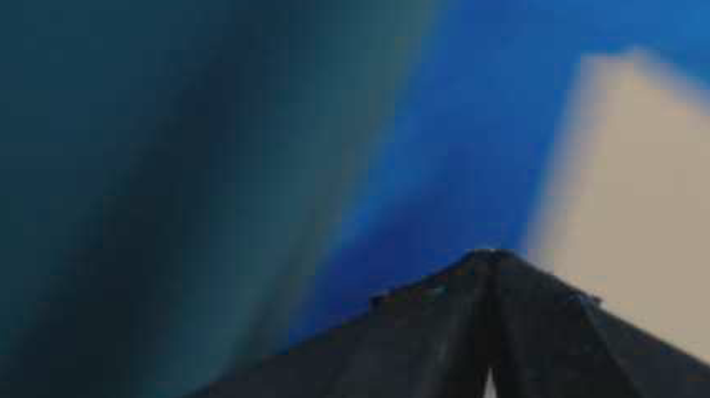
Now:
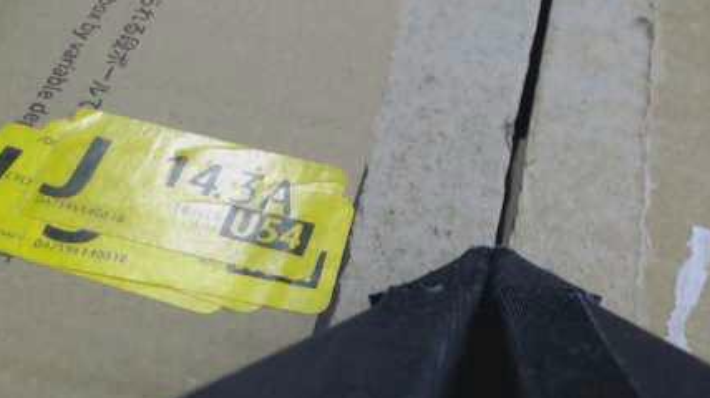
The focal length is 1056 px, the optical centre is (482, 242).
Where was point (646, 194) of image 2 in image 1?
out of view
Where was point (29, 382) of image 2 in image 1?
out of view
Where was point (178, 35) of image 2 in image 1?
out of view
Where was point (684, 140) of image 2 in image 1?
out of view
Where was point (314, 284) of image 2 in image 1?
out of view
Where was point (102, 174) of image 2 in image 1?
out of view
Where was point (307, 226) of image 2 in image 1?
out of view
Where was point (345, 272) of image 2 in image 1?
out of view
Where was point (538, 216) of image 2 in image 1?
out of view
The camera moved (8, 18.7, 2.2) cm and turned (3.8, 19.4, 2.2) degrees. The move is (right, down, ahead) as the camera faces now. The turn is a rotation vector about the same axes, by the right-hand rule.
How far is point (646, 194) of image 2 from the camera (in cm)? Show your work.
Match in image 1: out of view, so can't triangulate
Estimated depth ≈ 17.1 cm
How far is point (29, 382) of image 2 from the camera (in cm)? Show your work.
Match in image 1: out of view, so can't triangulate
Estimated depth ≈ 14.5 cm
